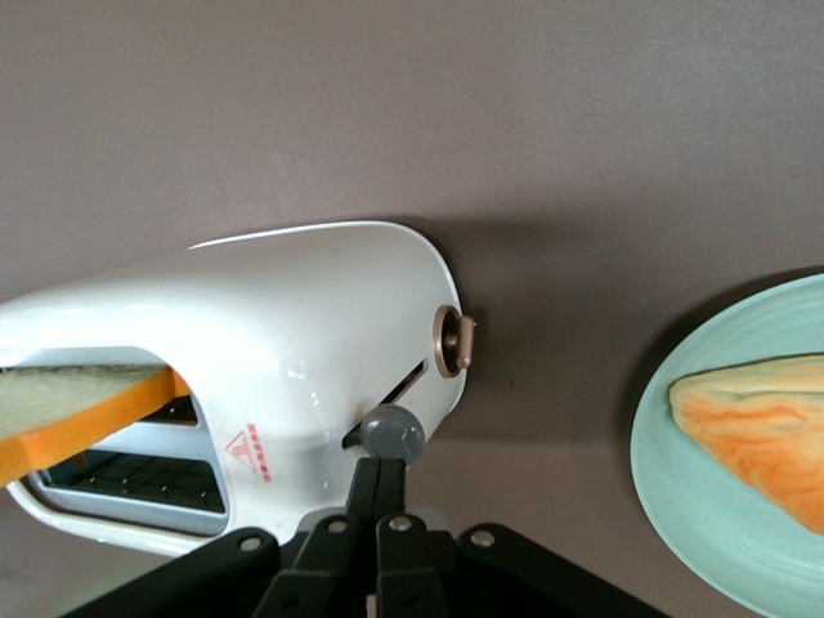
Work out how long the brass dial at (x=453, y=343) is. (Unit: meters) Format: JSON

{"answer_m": 0.038}

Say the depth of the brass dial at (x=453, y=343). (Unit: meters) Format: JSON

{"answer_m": 0.273}

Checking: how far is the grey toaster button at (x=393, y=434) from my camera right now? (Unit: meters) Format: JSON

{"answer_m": 0.174}

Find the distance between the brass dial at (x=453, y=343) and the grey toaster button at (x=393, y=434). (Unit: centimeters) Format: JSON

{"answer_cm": 10.6}

